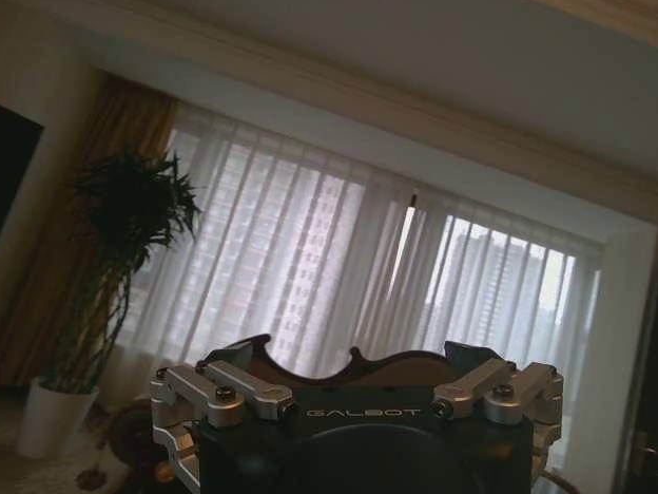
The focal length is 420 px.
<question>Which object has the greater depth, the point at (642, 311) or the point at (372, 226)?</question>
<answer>the point at (372, 226)</answer>
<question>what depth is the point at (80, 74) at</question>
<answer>2.74 m</answer>
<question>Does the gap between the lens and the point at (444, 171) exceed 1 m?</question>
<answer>yes</answer>
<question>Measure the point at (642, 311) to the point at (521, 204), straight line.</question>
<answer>1.00 m</answer>
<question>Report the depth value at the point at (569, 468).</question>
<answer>2.63 m</answer>
